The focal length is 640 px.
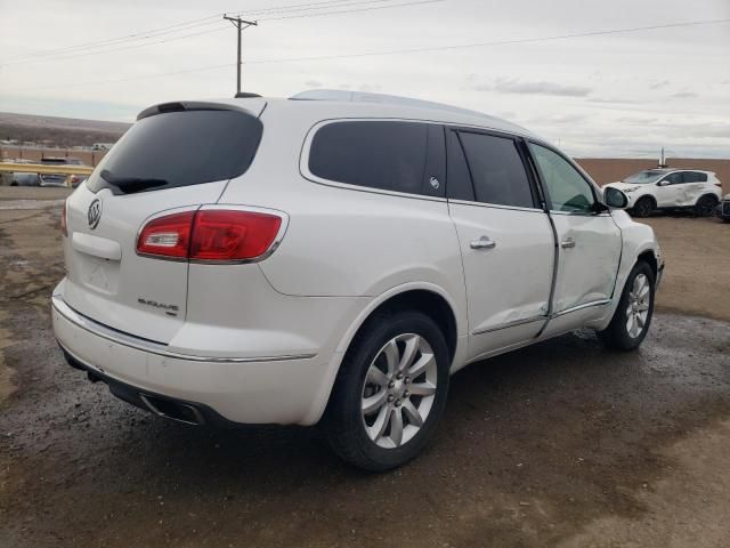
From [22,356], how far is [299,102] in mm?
3135

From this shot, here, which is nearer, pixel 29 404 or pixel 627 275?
pixel 29 404

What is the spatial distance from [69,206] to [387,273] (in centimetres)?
169

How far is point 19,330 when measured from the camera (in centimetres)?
530

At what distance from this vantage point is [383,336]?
9.50 ft

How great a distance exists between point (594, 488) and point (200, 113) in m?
2.57

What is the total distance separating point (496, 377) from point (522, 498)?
167cm

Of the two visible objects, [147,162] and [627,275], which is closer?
[147,162]

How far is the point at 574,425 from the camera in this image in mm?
3793

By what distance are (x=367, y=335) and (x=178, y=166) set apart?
1.11 metres

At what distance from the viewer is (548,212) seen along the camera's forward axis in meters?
4.01

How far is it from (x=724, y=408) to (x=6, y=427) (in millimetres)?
4380

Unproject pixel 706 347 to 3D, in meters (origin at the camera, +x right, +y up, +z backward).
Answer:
(2.98, -0.64, -5.56)

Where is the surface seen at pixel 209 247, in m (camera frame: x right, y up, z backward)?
(-0.60, 0.10, -2.46)

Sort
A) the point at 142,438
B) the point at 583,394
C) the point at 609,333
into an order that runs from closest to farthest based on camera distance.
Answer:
1. the point at 142,438
2. the point at 583,394
3. the point at 609,333

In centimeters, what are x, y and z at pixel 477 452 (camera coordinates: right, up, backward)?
(60, -95, -339)

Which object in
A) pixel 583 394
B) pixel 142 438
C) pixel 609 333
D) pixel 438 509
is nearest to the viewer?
pixel 438 509

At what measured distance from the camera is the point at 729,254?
40.5ft

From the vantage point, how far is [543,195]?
4051 millimetres

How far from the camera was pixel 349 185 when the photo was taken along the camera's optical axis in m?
2.88

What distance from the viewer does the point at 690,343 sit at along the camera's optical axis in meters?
5.70

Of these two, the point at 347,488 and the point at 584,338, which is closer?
the point at 347,488

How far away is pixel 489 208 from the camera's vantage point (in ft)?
11.7
